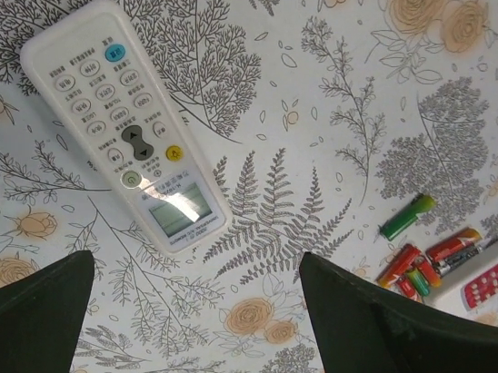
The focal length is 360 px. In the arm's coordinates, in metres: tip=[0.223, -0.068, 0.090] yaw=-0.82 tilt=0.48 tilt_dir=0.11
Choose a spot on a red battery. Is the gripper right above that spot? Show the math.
Red battery: pixel (468, 237)
Where the gripper would land: (169, 207)
Offset right in the picture ≈ 0.253 m
Offset up in the picture ≈ -0.068 m
Picture right, in the arm's axes = (cos(yaw), sin(yaw)) = (cos(-0.82), sin(-0.82)) = (0.682, -0.731)
Picture up, in the arm's axes = (-sin(yaw), cos(yaw)) = (0.731, 0.682)
Move = offset right × picture right + offset up × picture up = 0.253 × (0.682, -0.731) + (-0.068) × (0.731, 0.682) = (0.123, -0.231) m
Goal = tip + move = (0.223, -0.068) + (0.123, -0.231) = (0.346, -0.299) m
Length of the move = √(0.123² + (-0.231)²) = 0.262 m
Lined up (within 0.02 m)? 0.262 ≥ 0.02, so no
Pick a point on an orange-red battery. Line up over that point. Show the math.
Orange-red battery: pixel (405, 258)
Where the gripper would land: (169, 207)
Offset right in the picture ≈ 0.195 m
Offset up in the picture ≈ -0.080 m
Picture right, in the arm's axes = (cos(yaw), sin(yaw)) = (cos(-0.82), sin(-0.82)) = (0.682, -0.731)
Picture up, in the arm's axes = (-sin(yaw), cos(yaw)) = (0.731, 0.682)
Move = offset right × picture right + offset up × picture up = 0.195 × (0.682, -0.731) + (-0.080) × (0.731, 0.682) = (0.075, -0.197) m
Goal = tip + move = (0.223, -0.068) + (0.075, -0.197) = (0.298, -0.265) m
Length of the move = √(0.075² + (-0.197)²) = 0.211 m
Lined up before the move (within 0.02 m)? 0.211 ≥ 0.02, so no
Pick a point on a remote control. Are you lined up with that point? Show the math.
Remote control: pixel (89, 64)
Where the gripper would land: (169, 207)
Offset right in the picture ≈ -0.032 m
Offset up in the picture ≈ 0.072 m
Picture right, in the arm's axes = (cos(yaw), sin(yaw)) = (cos(-0.82), sin(-0.82)) = (0.682, -0.731)
Picture up, in the arm's axes = (-sin(yaw), cos(yaw)) = (0.731, 0.682)
Move = offset right × picture right + offset up × picture up = -0.032 × (0.682, -0.731) + 0.072 × (0.731, 0.682) = (0.031, 0.072) m
Goal = tip + move = (0.223, -0.068) + (0.031, 0.072) = (0.254, 0.004) m
Length of the move = √(0.031² + 0.072²) = 0.078 m
Lined up (within 0.02 m)? 0.078 ≥ 0.02, so no
